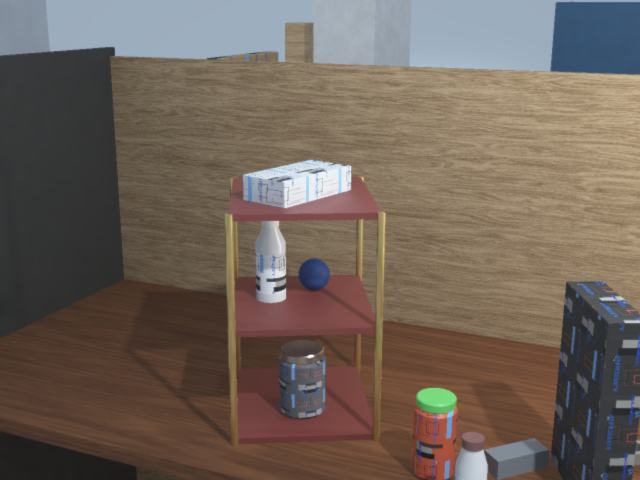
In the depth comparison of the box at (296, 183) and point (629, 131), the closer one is the box at (296, 183).
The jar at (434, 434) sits 1.23 m from the camera.
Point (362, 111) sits 1.79 m from the camera.
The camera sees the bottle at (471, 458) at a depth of 1.12 m.
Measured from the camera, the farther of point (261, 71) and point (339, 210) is point (261, 71).
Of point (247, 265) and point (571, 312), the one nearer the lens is point (571, 312).
